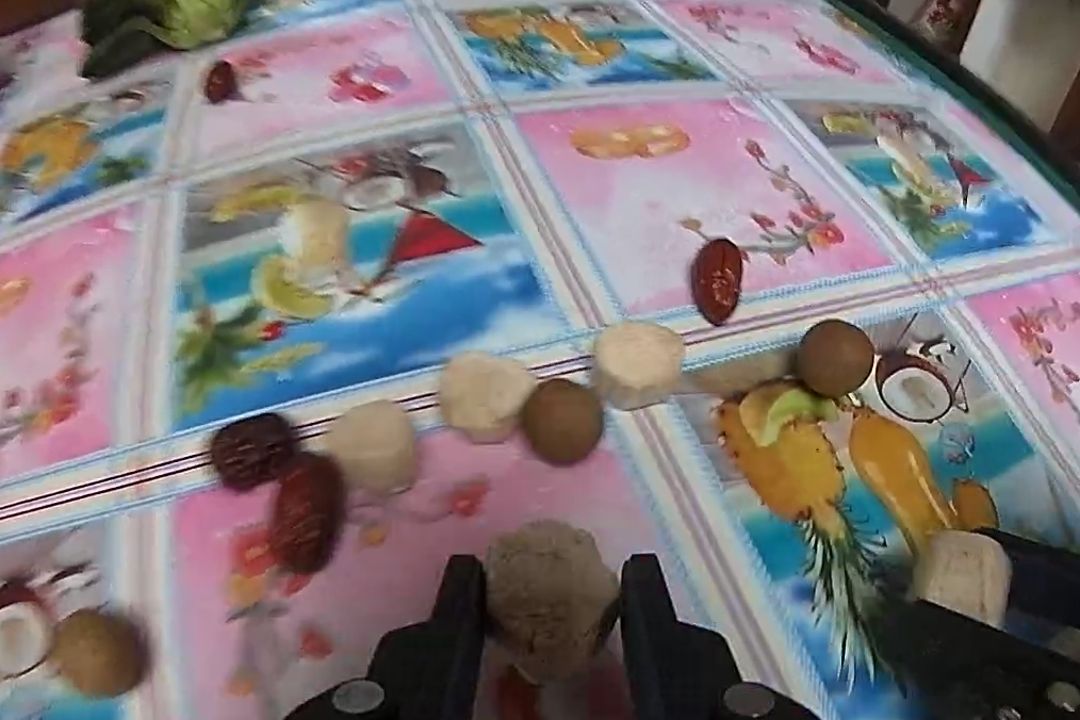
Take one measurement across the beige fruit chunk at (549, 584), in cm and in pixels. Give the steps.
Actual size ≈ 2.9 cm
Edge pixels: (532, 522), (575, 671)
Size in pixels = √((575 - 532)² + (671 - 522)²) = 155 px
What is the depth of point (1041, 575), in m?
0.126
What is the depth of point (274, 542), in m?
0.144
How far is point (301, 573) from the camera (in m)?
0.150
